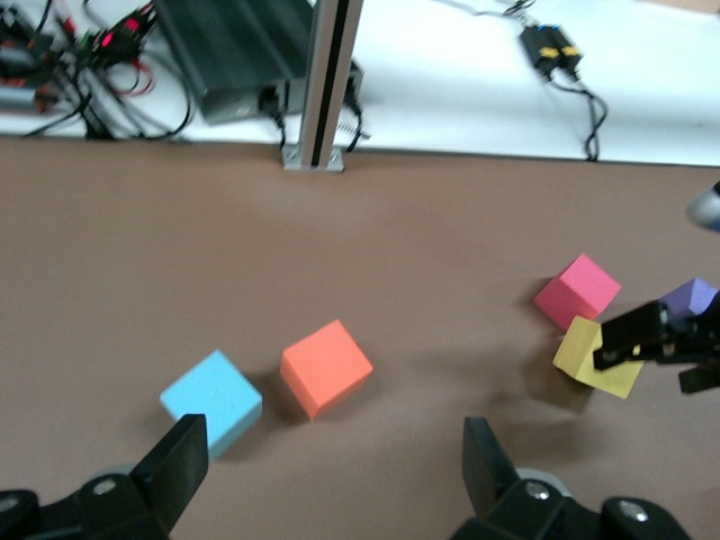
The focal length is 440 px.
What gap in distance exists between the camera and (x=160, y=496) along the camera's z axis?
11.7cm

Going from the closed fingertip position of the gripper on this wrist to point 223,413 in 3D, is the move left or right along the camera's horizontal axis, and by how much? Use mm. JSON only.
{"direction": "left", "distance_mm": 104}

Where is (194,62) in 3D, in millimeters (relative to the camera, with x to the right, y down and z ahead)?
(-229, -288, 586)

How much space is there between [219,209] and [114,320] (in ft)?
0.568

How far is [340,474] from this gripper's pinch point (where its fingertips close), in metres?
0.275

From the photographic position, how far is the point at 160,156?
55.0 centimetres

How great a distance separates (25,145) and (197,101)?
0.210 m

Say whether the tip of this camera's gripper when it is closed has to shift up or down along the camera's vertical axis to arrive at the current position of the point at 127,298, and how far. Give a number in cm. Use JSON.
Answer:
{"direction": "up", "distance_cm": 3.8}

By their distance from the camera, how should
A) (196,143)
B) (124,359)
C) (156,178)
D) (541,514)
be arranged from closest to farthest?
(541,514), (124,359), (156,178), (196,143)

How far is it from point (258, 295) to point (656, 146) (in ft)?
2.611

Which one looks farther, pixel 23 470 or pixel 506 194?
pixel 506 194

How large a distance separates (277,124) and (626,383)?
54.4 cm

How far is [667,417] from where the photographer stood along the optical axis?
51.5 centimetres

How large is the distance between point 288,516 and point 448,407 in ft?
0.627

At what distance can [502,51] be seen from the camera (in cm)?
87.8

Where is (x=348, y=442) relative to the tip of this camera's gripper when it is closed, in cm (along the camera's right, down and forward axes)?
(-0.5, 10.1, 26.0)

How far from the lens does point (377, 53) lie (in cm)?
77.9

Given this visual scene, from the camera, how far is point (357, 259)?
0.535 m

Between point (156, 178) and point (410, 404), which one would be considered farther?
point (156, 178)

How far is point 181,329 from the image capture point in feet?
1.464

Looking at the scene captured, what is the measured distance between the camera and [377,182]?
608mm

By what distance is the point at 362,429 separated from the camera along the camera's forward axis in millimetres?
434

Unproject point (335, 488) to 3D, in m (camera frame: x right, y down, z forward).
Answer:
(-0.025, 0.198, 0.401)

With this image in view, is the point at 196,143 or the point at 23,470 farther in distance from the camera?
the point at 196,143

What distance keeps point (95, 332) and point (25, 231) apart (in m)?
0.147

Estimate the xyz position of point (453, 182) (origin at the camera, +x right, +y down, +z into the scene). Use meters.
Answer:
(0.133, -0.136, 0.641)

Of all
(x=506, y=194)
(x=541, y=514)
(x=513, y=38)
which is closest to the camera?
(x=541, y=514)
